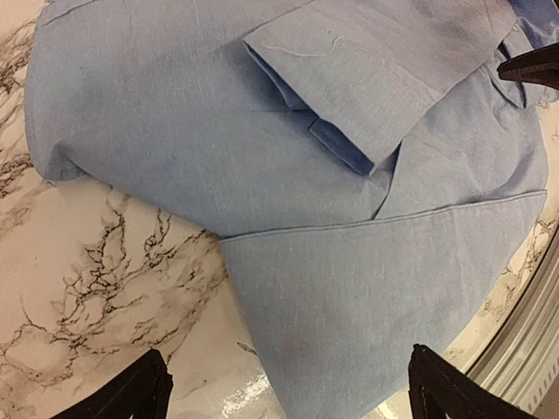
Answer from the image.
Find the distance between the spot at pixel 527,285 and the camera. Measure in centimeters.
Roughly 20.3 centimeters

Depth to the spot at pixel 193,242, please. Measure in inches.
Roughly 6.1 inches

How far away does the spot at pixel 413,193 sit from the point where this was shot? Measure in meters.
Roughly 0.168 meters

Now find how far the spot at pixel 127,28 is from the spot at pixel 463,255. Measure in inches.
Roughly 10.2 inches

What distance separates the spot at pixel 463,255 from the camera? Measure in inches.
Roughly 6.4 inches

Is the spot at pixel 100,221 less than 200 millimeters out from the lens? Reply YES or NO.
YES

